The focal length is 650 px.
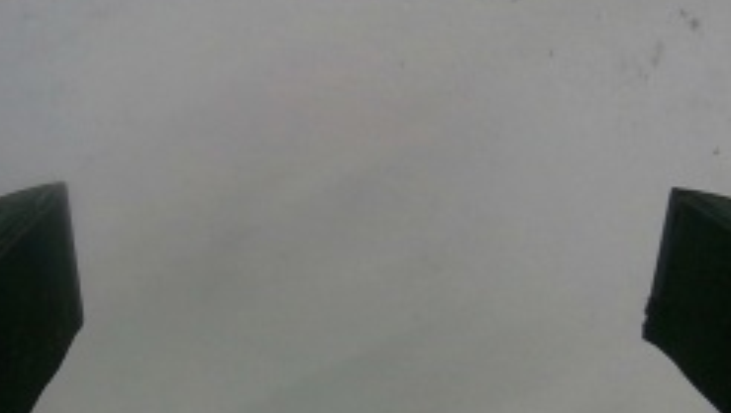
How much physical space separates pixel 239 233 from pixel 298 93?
0.151ft

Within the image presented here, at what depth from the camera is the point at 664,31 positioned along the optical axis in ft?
0.63

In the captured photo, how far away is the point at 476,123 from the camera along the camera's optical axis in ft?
0.64

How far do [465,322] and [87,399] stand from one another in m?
0.12

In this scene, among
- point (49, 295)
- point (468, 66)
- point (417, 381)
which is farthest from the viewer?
point (417, 381)

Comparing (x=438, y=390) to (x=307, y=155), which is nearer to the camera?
(x=307, y=155)

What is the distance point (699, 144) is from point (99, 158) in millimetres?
179

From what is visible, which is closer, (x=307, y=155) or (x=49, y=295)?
(x=49, y=295)

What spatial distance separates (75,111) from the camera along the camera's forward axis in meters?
0.18

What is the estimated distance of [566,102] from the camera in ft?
0.64

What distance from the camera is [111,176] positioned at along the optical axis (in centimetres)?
18.7

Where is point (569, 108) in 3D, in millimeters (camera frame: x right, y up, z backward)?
(59, 29, -195)

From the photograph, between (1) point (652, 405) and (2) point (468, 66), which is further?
(1) point (652, 405)

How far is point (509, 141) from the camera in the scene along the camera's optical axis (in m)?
0.20

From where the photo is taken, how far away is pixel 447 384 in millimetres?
212

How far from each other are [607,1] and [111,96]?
14.6cm

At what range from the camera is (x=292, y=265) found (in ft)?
0.65

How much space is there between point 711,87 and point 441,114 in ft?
0.26

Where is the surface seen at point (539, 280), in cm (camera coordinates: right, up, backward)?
(5.3, -2.3, -20.7)

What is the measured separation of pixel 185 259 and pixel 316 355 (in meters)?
0.05

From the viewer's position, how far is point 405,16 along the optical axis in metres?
0.18

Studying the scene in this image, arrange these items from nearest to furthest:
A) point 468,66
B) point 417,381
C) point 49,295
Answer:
point 49,295 → point 468,66 → point 417,381

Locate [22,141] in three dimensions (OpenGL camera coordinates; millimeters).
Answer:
(-103, 19, -182)
